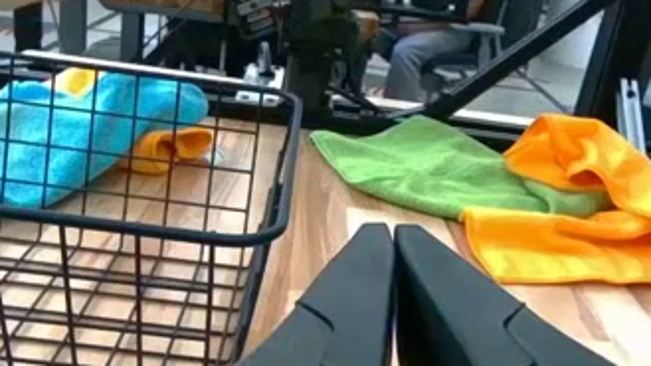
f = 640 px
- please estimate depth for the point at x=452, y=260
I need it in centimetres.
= 8.9
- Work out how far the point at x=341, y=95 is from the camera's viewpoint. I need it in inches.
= 32.0
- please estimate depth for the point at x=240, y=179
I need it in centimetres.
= 60.3
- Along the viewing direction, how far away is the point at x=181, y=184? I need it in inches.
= 22.7
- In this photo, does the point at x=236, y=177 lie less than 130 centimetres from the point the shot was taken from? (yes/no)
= yes
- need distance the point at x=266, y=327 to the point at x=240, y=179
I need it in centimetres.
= 22.4
